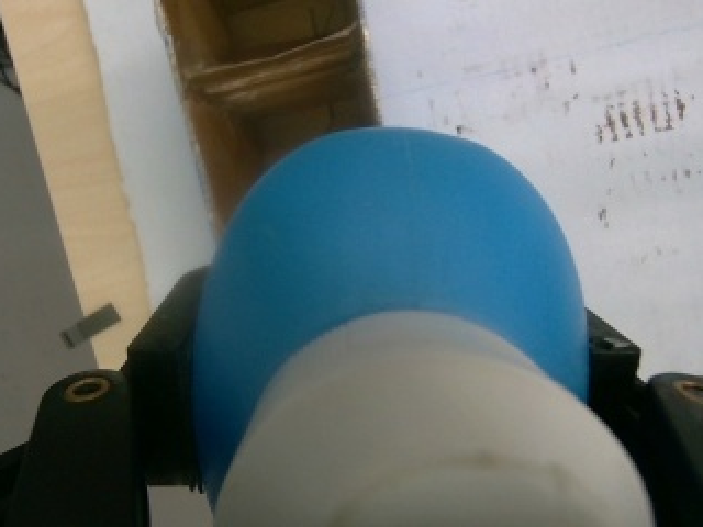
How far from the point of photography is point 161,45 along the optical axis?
0.408m

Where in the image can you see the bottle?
[396,264]

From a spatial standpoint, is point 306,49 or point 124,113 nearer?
point 306,49

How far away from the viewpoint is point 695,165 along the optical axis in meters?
0.425

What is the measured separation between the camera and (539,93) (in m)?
0.413

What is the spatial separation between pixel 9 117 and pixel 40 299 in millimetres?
434

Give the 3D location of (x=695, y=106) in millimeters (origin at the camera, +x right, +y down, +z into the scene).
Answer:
(283, -130, 417)

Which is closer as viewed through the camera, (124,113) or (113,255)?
(124,113)

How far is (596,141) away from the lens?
1.379ft

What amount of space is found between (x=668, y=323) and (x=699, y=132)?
165mm

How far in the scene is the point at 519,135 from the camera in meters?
0.418

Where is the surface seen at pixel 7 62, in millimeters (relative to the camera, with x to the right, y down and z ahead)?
(-786, -460, 1021)

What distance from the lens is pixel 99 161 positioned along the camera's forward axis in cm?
43.3

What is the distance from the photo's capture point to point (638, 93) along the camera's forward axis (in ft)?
1.359

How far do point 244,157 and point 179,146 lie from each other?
109 mm

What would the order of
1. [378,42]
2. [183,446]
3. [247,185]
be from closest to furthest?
[183,446] < [247,185] < [378,42]

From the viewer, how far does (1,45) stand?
1.013 meters

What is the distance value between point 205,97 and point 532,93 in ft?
0.909
